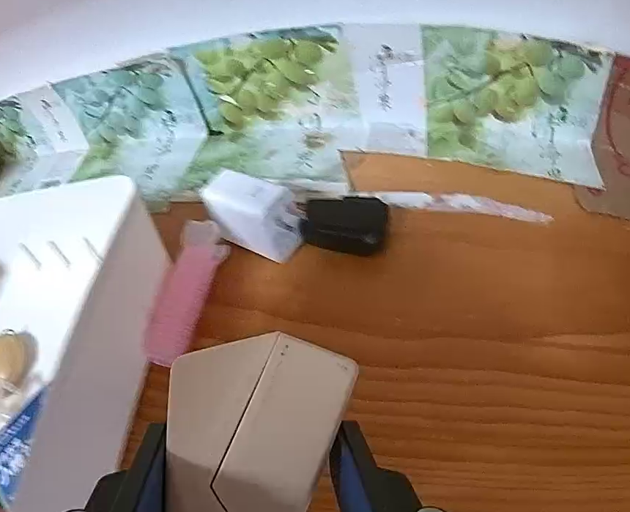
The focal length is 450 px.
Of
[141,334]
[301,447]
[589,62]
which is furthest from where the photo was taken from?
[589,62]

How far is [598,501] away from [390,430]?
0.130m

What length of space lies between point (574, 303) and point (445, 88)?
197mm

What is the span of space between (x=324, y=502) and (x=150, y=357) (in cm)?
13.9

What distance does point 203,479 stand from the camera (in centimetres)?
9.0

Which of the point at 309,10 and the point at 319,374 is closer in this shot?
the point at 319,374

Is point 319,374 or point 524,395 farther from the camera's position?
point 524,395

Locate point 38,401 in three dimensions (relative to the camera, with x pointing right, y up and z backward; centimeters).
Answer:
(-17.1, -8.7, -23.3)

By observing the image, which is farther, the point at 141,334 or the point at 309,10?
the point at 309,10

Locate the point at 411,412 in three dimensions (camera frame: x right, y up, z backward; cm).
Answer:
(5.5, -8.4, -23.6)

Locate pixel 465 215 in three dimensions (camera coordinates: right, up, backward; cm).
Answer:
(11.1, 3.1, -32.0)

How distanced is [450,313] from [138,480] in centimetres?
22.6

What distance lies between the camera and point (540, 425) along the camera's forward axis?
21.8 cm

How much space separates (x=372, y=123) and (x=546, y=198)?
0.537 feet

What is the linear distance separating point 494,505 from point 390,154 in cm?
27.6

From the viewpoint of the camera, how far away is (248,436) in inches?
3.77

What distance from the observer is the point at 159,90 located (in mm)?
396

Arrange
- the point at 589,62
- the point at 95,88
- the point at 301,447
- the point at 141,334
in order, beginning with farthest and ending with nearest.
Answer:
the point at 95,88, the point at 589,62, the point at 141,334, the point at 301,447

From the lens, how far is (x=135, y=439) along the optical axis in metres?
0.244

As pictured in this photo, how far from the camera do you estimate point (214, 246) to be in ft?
1.008

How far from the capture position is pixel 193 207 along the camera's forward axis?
14.47 inches

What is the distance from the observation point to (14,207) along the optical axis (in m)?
0.297

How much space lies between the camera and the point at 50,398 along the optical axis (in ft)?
0.572
